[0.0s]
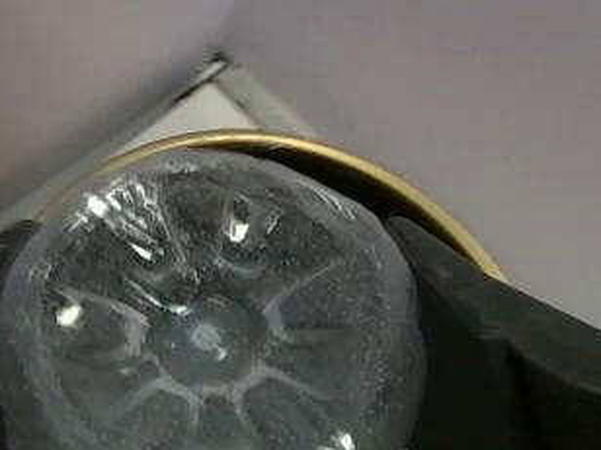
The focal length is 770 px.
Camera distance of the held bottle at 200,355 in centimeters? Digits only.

12.7

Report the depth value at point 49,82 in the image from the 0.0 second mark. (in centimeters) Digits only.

45.3

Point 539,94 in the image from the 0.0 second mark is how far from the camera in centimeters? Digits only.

49.9

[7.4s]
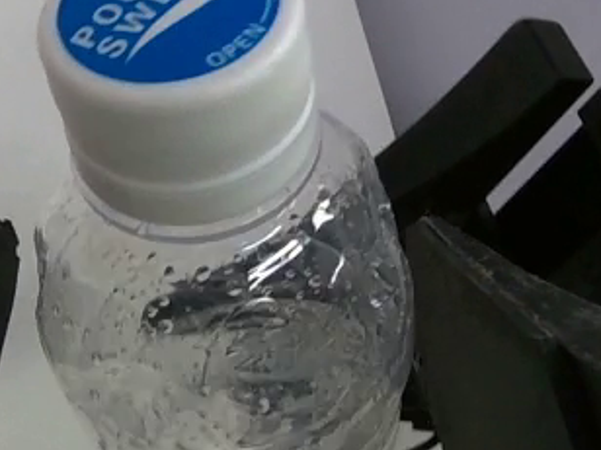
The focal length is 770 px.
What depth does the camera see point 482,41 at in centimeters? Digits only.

71.6

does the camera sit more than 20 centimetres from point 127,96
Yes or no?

no

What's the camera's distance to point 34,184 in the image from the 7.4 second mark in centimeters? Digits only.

36.7

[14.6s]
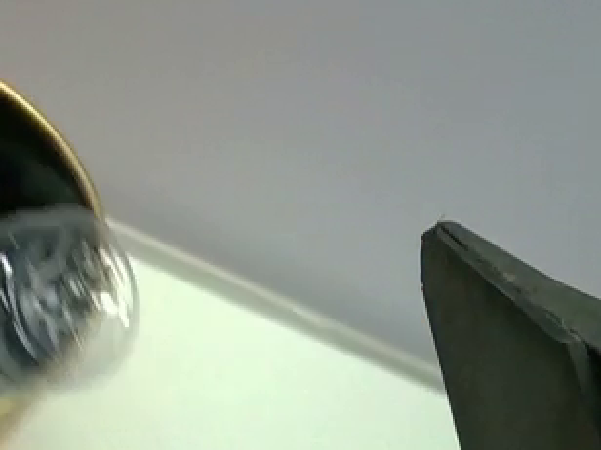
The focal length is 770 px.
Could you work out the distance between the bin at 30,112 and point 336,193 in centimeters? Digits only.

37.9

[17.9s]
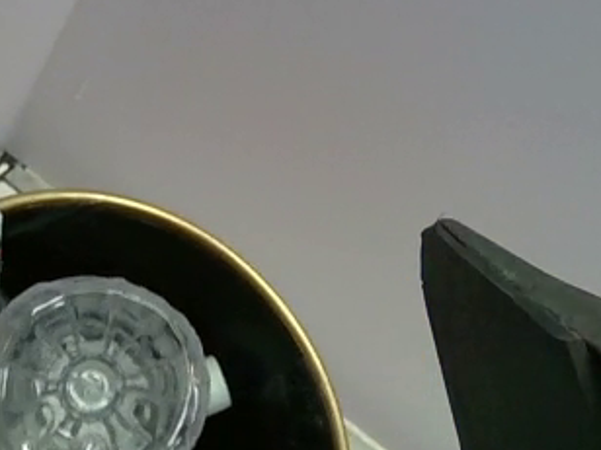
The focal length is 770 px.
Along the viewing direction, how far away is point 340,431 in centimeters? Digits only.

37.6

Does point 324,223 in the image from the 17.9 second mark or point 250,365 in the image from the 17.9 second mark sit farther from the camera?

point 324,223 in the image from the 17.9 second mark

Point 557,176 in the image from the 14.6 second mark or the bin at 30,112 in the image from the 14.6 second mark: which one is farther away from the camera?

point 557,176 in the image from the 14.6 second mark

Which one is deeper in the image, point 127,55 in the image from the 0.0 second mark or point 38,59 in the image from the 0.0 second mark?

point 127,55 in the image from the 0.0 second mark

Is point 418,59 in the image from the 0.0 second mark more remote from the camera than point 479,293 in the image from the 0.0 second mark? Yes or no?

yes

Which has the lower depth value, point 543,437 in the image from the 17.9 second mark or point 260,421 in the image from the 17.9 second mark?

point 543,437 in the image from the 17.9 second mark

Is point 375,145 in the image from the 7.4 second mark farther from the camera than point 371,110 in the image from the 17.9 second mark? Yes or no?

yes

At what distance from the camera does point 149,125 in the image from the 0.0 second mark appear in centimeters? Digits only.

62.4

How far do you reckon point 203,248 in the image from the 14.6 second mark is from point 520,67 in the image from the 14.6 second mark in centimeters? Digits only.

34.9

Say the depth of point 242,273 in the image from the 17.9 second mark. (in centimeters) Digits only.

41.5

